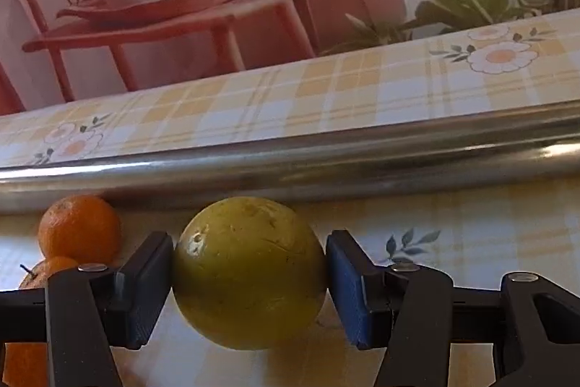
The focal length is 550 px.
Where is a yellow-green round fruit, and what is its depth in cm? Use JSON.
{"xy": [250, 273], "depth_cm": 13.0}
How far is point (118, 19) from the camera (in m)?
0.74
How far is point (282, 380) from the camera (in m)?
0.16
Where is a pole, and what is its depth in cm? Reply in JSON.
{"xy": [347, 168], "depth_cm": 20.3}
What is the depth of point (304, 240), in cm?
13.7
